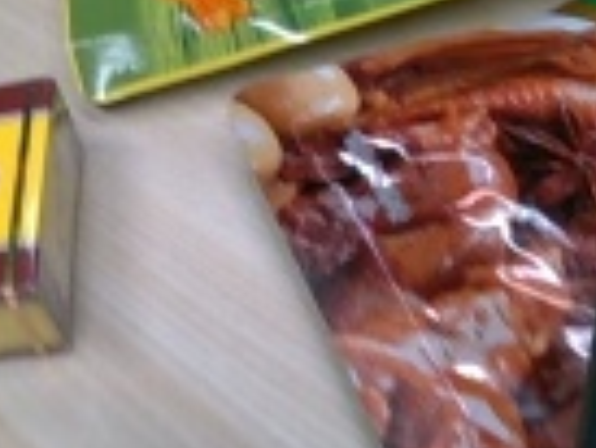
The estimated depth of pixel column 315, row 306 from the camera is 7.3 in.
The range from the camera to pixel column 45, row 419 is 7.1 in.
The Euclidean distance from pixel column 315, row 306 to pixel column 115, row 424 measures 1.8 in.
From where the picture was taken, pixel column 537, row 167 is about 7.5 in away.
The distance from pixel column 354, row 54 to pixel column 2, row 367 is 4.4 in.
